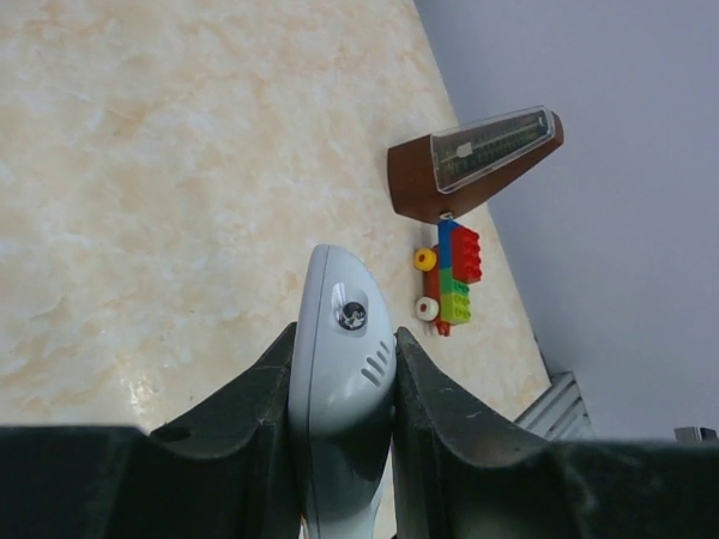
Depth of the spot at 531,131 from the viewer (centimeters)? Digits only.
56.6
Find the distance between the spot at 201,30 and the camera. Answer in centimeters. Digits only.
51.4
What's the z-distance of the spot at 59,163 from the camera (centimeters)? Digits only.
38.5
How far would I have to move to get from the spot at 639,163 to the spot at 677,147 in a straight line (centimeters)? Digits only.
5.0
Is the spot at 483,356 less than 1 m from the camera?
yes
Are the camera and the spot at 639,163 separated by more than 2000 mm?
no
